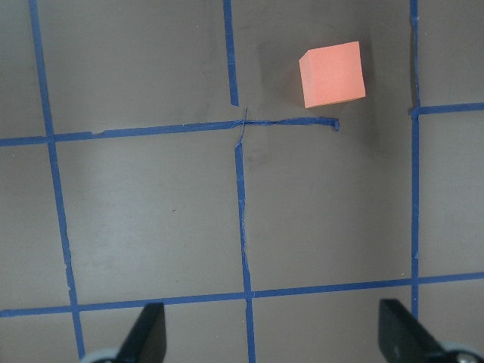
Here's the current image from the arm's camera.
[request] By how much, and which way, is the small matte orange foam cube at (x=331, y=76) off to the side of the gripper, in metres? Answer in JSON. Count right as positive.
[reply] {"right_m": 0.085}
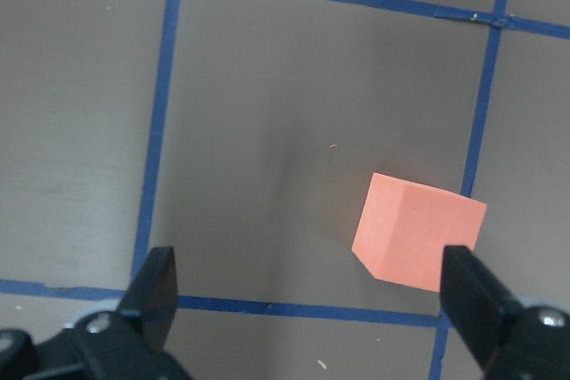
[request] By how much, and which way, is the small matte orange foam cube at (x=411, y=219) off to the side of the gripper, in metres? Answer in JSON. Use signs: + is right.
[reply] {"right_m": 0.073}
